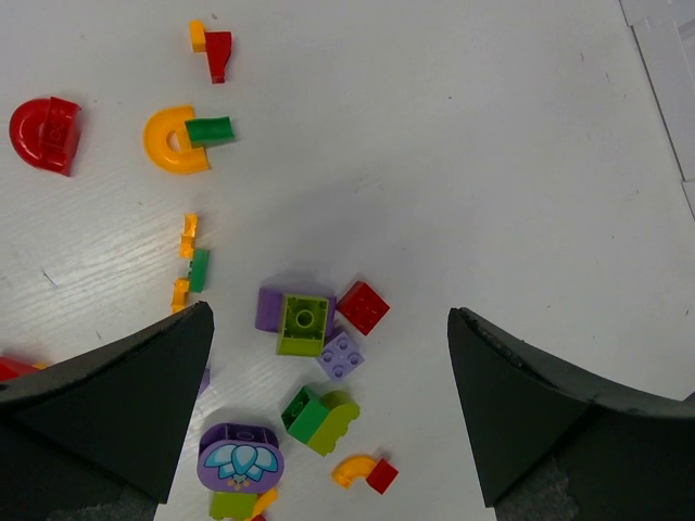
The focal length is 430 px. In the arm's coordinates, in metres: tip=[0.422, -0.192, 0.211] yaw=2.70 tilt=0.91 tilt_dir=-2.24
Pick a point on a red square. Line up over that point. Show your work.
Red square: pixel (364, 307)
Spot straight below the gripper: (270, 283)
Offset right in the image ≈ 0.074 m
Offset up in the image ≈ -0.018 m
Image right, in the arm's axes = (cos(yaw), sin(yaw)) = (cos(2.70), sin(2.70)) = (-0.904, 0.427)
Image up, in the arm's axes = (-sin(yaw), cos(yaw)) = (-0.427, -0.904)
Move = offset right * image right + offset up * image up = 0.074 * (-0.904, 0.427) + (-0.018) * (-0.427, -0.904) = (-0.059, 0.048) m
New position = tip + move = (0.422, -0.192) + (-0.059, 0.048) = (0.363, -0.144) m
Distance to move = sqrt((-0.059)^2 + 0.048^2) = 0.076 m
Already lined up (within 0.02 m)? 0.076 >= 0.02, so no
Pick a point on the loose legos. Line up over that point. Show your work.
Loose legos: pixel (302, 321)
Spot straight below the gripper: (270, 283)
Offset right in the image ≈ 0.020 m
Offset up in the image ≈ -0.027 m
Image right, in the arm's axes = (cos(yaw), sin(yaw)) = (cos(2.70), sin(2.70)) = (-0.904, 0.427)
Image up, in the arm's axes = (-sin(yaw), cos(yaw)) = (-0.427, -0.904)
Move = offset right * image right + offset up * image up = 0.020 * (-0.904, 0.427) + (-0.027) * (-0.427, -0.904) = (-0.007, 0.033) m
New position = tip + move = (0.422, -0.192) + (-0.007, 0.033) = (0.415, -0.159) m
Distance to move = sqrt((-0.007)^2 + 0.033^2) = 0.034 m
Already lined up (within 0.02 m)? 0.034 >= 0.02, so no
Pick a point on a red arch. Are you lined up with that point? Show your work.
Red arch: pixel (43, 132)
Spot straight below the gripper: (270, 283)
Offset right in the image ≈ -0.152 m
Offset up in the image ≈ 0.101 m
Image right, in the arm's axes = (cos(yaw), sin(yaw)) = (cos(2.70), sin(2.70)) = (-0.904, 0.427)
Image up, in the arm's axes = (-sin(yaw), cos(yaw)) = (-0.427, -0.904)
Move = offset right * image right + offset up * image up = -0.152 * (-0.904, 0.427) + 0.101 * (-0.427, -0.904) = (0.094, -0.156) m
New position = tip + move = (0.422, -0.192) + (0.094, -0.156) = (0.516, -0.348) m
Distance to move = sqrt(0.094^2 + (-0.156)^2) = 0.182 m
Lined up (within 0.02 m)? 0.182 >= 0.02, so no
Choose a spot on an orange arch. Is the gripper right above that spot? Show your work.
Orange arch: pixel (175, 142)
Spot straight below the gripper: (270, 283)
Offset right in the image ≈ -0.072 m
Offset up in the image ≈ 0.104 m
Image right, in the arm's axes = (cos(yaw), sin(yaw)) = (cos(2.70), sin(2.70)) = (-0.904, 0.427)
Image up, in the arm's axes = (-sin(yaw), cos(yaw)) = (-0.427, -0.904)
Move = offset right * image right + offset up * image up = -0.072 * (-0.904, 0.427) + 0.104 * (-0.427, -0.904) = (0.021, -0.125) m
New position = tip + move = (0.422, -0.192) + (0.021, -0.125) = (0.443, -0.317) m
Distance to move = sqrt(0.021^2 + (-0.125)^2) = 0.127 m
Lined up (within 0.02 m)? 0.127 >= 0.02, so no
